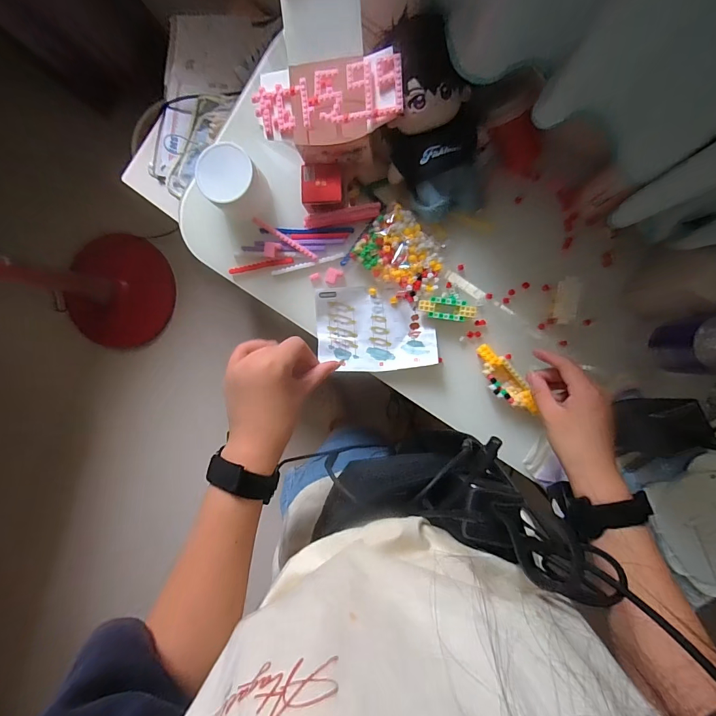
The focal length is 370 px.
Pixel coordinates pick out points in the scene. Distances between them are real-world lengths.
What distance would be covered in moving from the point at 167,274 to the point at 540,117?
50.50 inches

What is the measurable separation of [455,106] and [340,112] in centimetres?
13.5

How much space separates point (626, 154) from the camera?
1.202ft

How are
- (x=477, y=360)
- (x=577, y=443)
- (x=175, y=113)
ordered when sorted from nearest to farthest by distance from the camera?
(x=577, y=443), (x=477, y=360), (x=175, y=113)

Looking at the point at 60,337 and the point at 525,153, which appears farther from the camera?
the point at 60,337

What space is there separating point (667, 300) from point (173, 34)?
3.100 ft

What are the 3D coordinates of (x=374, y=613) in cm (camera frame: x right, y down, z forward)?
(0.9, 14.8, 21.2)

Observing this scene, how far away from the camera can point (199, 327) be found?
1.427 meters

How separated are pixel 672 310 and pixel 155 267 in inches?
55.03

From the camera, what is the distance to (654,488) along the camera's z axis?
1.491 feet

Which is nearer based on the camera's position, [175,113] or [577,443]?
[577,443]

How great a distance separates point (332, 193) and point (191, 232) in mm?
230

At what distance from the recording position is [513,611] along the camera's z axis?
0.710ft

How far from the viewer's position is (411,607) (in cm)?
21.8

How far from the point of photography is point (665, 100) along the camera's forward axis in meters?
0.318

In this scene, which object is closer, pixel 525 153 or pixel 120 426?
pixel 525 153

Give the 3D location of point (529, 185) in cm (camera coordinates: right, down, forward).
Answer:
(22.8, -23.0, 48.7)

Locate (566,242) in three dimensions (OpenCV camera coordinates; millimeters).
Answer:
(277, -154, 487)

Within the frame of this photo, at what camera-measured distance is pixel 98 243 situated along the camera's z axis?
3.902 feet

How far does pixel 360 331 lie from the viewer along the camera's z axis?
0.524 meters

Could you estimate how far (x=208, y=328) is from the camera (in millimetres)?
1437

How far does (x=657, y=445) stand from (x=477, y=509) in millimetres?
249

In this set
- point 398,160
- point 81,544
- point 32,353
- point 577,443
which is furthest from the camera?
point 81,544
